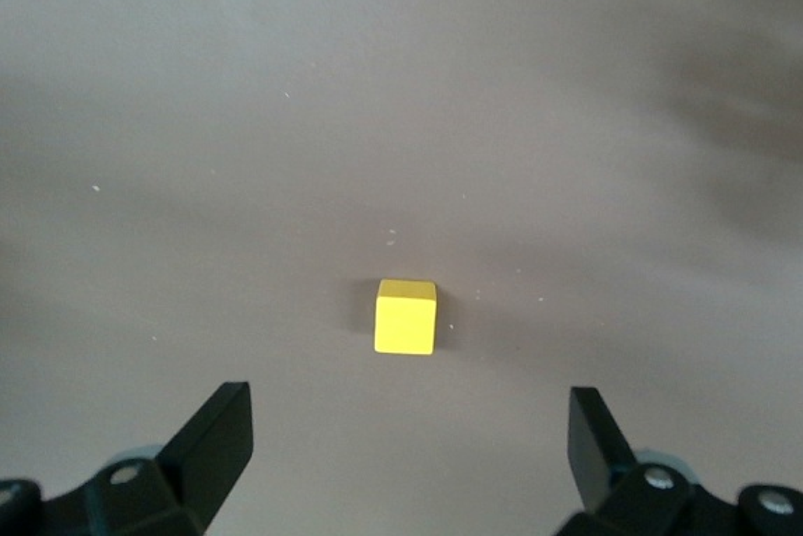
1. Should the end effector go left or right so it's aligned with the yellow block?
Left.
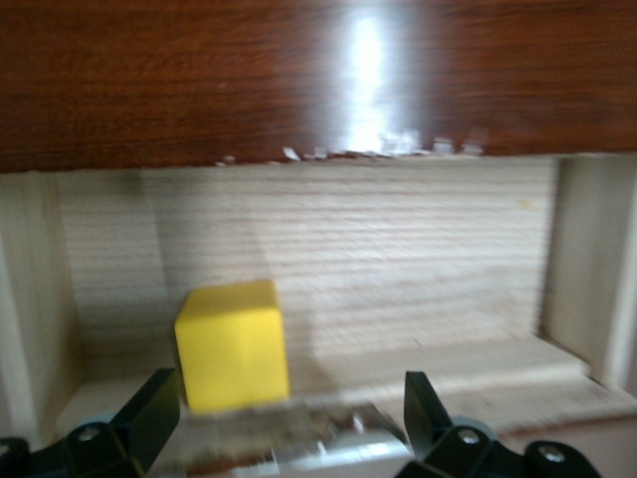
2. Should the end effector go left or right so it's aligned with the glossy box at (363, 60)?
Right.
